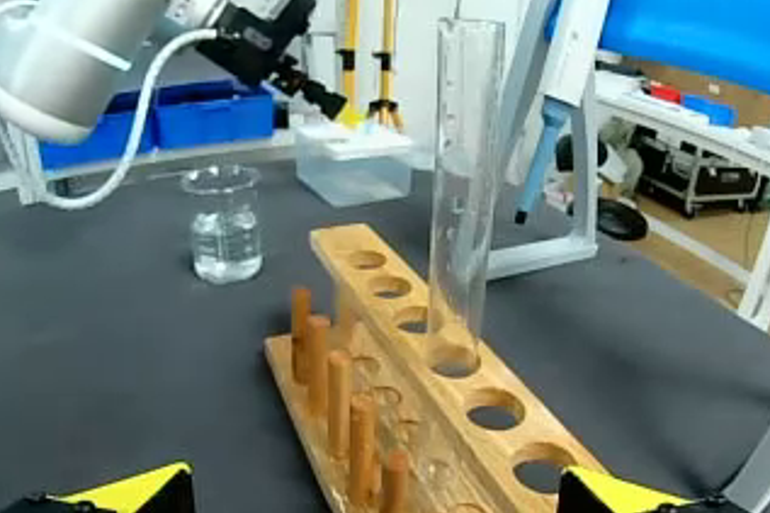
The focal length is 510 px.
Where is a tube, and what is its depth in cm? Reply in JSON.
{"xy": [470, 132], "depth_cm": 14.9}
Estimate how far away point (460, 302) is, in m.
0.18
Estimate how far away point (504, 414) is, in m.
0.29
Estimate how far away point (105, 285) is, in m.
0.40
